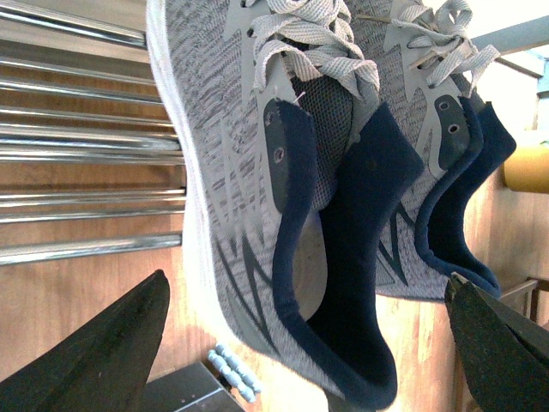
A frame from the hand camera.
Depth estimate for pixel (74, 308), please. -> 62.5cm
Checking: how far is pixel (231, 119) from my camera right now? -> 12.6cm
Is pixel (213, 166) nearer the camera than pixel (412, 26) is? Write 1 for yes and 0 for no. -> 1
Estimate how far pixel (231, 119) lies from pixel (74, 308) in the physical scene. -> 64.7cm
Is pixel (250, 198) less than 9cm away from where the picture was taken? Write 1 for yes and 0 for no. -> 0
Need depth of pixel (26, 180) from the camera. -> 56.6cm
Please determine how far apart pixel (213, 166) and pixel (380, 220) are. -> 6.6cm
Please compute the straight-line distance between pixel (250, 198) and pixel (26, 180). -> 60.6cm
